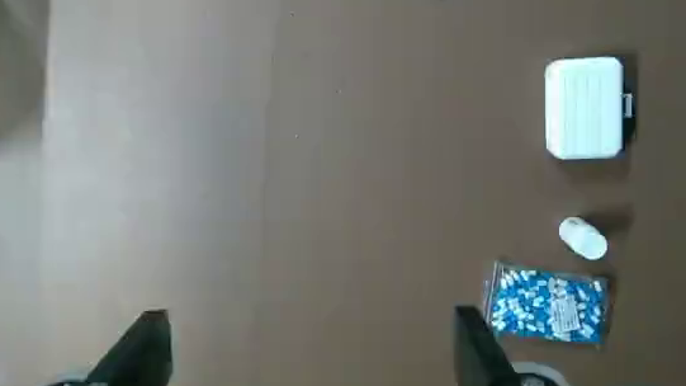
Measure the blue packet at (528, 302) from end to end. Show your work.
Physical size ≈ 14.3 cm
Endpoints: (486, 296), (608, 314)
Size in the image = sqrt((608 - 486)^2 + (314 - 296)^2) = 123 px
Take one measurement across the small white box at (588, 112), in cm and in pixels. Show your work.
Physical size ≈ 10.5 cm
Endpoints: (588, 59), (588, 158)
Size in the image = 158 - 59 = 99 px
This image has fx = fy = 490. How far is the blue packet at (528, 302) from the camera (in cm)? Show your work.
Depth = focal length * physical size / size in the image = 490 * 14.3 / 123 = 57.0 cm
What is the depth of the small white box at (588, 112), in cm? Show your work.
Depth = focal length * physical size / size in the image = 490 * 10.5 / 99 = 52.0 cm
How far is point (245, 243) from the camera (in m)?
0.603
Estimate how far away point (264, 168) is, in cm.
59.0
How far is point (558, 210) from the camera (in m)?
0.568
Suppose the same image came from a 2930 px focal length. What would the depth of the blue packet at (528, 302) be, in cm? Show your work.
Depth = focal length * physical size / size in the image = 2930 * 14.3 / 123 = 340.6 cm
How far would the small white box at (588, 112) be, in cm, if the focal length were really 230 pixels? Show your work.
Depth = focal length * physical size / size in the image = 230 * 10.5 / 99 = 24.4 cm
